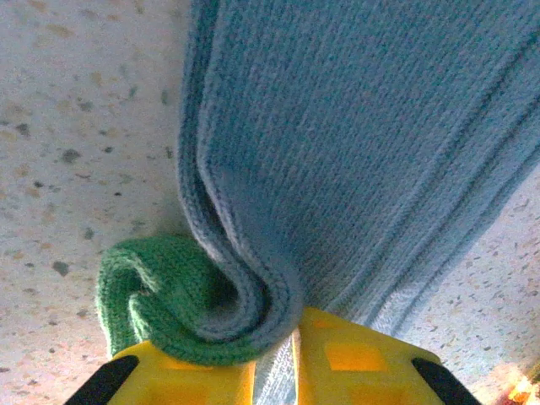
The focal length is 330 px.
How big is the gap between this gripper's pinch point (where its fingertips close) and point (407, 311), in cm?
4.7

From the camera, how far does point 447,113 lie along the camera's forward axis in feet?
0.244

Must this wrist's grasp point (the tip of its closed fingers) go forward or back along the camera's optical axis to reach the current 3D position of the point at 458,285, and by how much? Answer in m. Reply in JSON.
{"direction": "forward", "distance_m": 0.024}

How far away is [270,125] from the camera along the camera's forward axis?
6.6 centimetres

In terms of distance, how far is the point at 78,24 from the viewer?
51 millimetres

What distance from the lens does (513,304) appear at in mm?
135

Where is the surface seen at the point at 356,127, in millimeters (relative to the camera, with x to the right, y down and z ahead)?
(19, -16, 71)

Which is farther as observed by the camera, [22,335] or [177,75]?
[22,335]

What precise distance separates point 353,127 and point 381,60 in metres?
0.014

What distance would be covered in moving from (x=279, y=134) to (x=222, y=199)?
1.8 cm

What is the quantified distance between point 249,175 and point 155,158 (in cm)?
1.9

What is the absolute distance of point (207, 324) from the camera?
6.9 cm

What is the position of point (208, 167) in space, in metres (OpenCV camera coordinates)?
(-0.012, -0.007, 0.066)

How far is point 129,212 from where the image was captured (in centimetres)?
7.1

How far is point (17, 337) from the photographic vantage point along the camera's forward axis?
0.269ft

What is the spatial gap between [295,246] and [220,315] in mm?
24

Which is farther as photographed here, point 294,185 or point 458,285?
point 458,285

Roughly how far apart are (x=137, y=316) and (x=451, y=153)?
0.268ft

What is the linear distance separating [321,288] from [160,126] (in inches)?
2.29

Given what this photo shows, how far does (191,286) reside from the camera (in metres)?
0.070

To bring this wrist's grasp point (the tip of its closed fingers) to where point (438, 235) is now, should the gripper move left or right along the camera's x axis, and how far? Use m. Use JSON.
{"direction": "right", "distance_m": 0.046}

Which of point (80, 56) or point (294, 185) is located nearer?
point (80, 56)

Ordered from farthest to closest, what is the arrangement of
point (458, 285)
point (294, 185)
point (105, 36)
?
point (458, 285), point (294, 185), point (105, 36)

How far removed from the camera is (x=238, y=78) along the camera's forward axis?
0.198 ft

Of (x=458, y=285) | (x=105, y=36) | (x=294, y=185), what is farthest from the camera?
(x=458, y=285)

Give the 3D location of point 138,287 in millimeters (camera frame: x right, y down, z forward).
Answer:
(-30, 20, 76)

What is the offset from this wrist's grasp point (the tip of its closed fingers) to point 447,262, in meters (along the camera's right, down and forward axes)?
(0.053, -0.016, 0.007)
